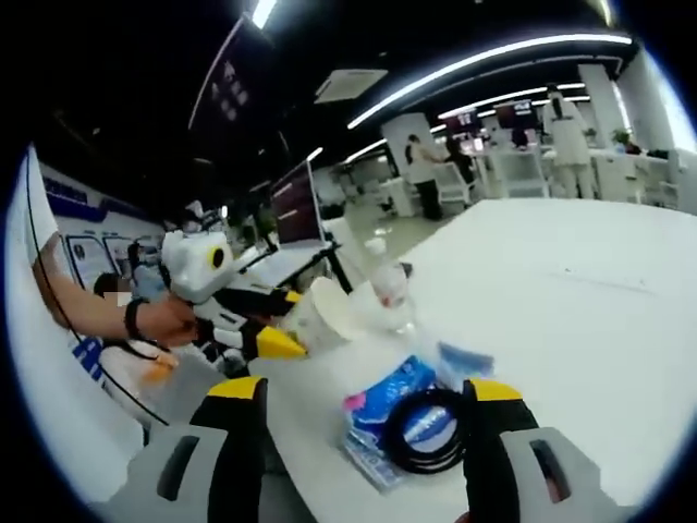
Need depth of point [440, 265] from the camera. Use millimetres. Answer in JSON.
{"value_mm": 596}
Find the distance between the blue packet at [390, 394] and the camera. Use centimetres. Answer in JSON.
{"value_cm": 27.7}
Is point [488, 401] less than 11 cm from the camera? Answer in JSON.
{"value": true}
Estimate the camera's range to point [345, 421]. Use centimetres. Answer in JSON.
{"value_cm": 28.3}
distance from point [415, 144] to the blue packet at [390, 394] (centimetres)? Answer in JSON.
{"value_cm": 332.8}
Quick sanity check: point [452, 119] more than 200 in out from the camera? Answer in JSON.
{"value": false}
